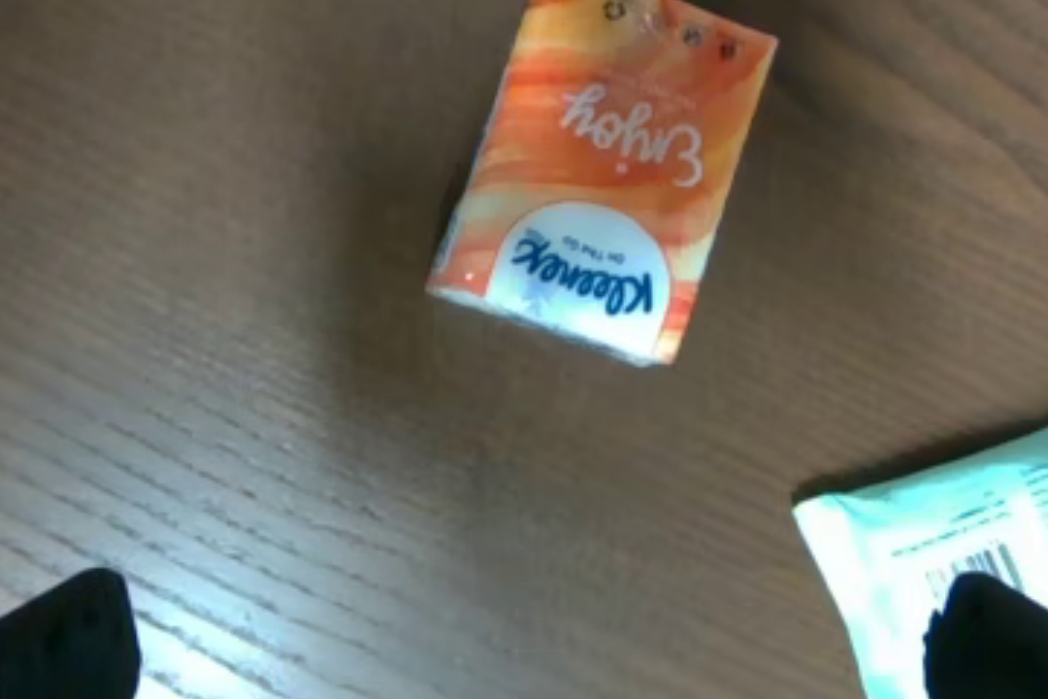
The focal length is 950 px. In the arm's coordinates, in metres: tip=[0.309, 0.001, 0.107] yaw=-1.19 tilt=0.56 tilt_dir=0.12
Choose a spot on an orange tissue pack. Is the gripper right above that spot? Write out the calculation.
Orange tissue pack: pixel (592, 205)
Spot straight below the gripper: (436, 486)
Gap right in the image ≈ 0.028 m
Gap up in the image ≈ 0.059 m
Image right, in the arm's axes = (cos(yaw), sin(yaw)) = (cos(-1.19), sin(-1.19)) = (0.372, -0.928)
Image up, in the arm's axes = (-sin(yaw), cos(yaw)) = (0.928, 0.372)
Move = gap right × image right + gap up × image up = 0.028 × (0.372, -0.928) + 0.059 × (0.928, 0.372) = (0.065, -0.004) m
Target = tip + move = (0.309, 0.001) + (0.065, -0.004) = (0.374, -0.003) m
Length of the move = √(0.065² + (-0.004)²) = 0.065 m
Lined up (within 0.02 m)? 0.065 ≥ 0.02, so no
